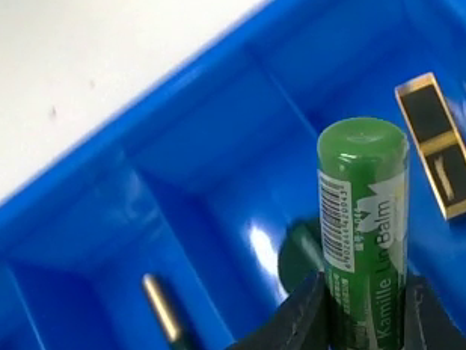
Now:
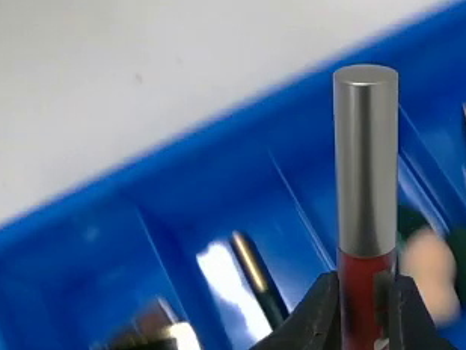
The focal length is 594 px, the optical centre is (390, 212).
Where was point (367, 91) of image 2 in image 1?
moved
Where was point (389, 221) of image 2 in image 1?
moved
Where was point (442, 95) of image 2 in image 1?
[376, 75]
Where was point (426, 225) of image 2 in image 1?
hidden
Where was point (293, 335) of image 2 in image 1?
on the gripper
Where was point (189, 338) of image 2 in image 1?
out of view
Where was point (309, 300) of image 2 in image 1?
on the gripper
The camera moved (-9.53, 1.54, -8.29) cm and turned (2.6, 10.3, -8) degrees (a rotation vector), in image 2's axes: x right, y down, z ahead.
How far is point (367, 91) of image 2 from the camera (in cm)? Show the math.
In image 1: it moved, so can't triangulate
Depth ≈ 11.8 cm
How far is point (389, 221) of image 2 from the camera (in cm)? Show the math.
In image 1: it moved, so can't triangulate
Depth ≈ 13.5 cm
